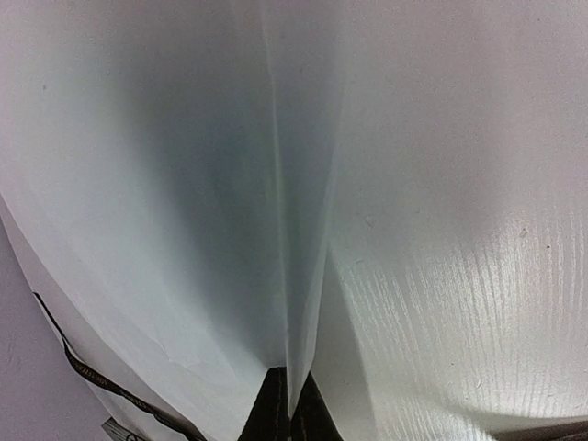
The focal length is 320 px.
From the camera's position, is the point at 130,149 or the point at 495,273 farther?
the point at 130,149

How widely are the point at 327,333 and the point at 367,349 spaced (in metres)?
0.023

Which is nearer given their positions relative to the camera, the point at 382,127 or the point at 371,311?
the point at 382,127

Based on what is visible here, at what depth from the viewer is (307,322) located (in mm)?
161

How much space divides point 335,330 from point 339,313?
0.011 metres

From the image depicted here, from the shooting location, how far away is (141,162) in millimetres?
180

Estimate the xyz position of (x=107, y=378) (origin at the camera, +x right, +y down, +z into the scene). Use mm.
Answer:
(-292, 255, 414)

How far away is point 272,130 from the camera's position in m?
0.132

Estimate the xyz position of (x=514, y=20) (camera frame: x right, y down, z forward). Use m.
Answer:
(0.077, -0.068, 0.073)

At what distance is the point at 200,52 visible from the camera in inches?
5.23

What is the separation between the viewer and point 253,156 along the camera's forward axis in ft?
0.464

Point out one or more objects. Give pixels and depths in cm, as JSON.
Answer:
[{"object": "paper", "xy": [183, 183], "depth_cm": 16.9}]

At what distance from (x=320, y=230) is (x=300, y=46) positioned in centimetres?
7.8

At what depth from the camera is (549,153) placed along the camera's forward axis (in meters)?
0.083

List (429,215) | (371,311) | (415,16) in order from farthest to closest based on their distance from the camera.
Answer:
(371,311), (429,215), (415,16)

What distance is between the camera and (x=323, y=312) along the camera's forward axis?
0.153m

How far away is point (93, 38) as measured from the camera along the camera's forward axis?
0.535ft

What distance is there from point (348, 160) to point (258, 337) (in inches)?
4.90
